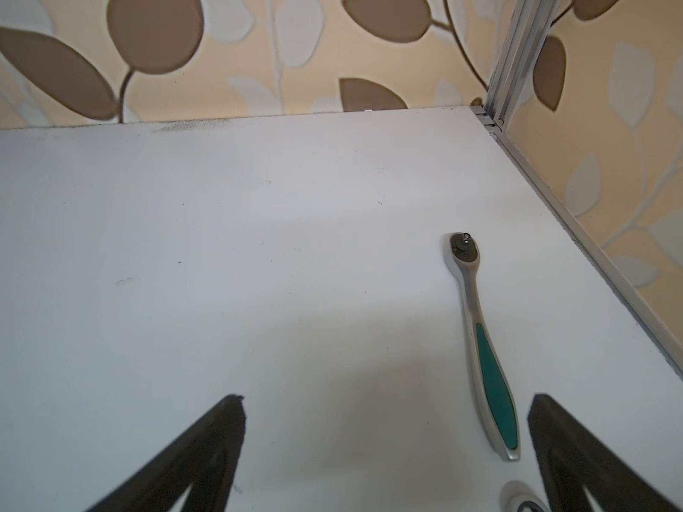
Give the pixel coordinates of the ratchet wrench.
(479, 336)
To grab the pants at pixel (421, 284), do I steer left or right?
I can't spot any pants.
